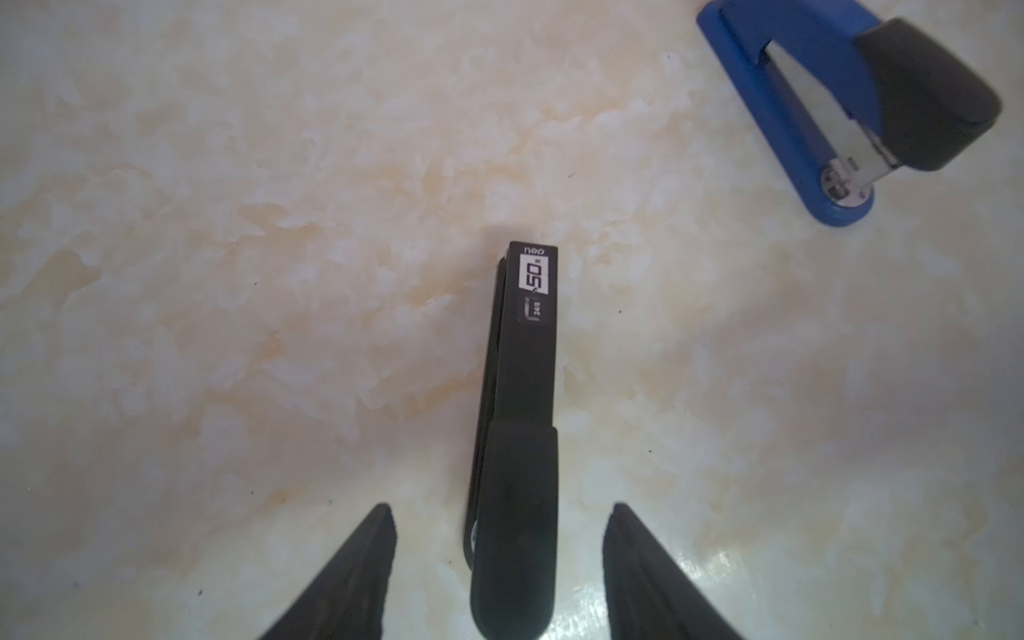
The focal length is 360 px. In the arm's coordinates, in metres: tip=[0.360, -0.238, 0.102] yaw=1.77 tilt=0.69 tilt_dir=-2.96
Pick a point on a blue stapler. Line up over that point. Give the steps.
Blue stapler: at (919, 103)
Spot straight below the gripper: (494, 498)
Gap right in the picture ≈ 0.185 m
Gap up in the picture ≈ 0.147 m
Picture right, in the arm's axes = (cos(yaw), sin(yaw)) = (cos(1.77), sin(1.77)) = (-0.198, 0.980)
Picture up, in the arm's axes = (-sin(yaw), cos(yaw)) = (-0.980, -0.198)
Move = gap right × picture right + gap up × picture up = 0.185 × (-0.198, 0.980) + 0.147 × (-0.980, -0.198) = (-0.181, 0.152) m
Goal = tip + move = (0.360, -0.238) + (-0.181, 0.152) = (0.179, -0.086) m
Distance to move = √((-0.181)² + 0.152²) = 0.236 m
Lined up before the move (within 0.02 m)? 0.236 ≥ 0.02, so no
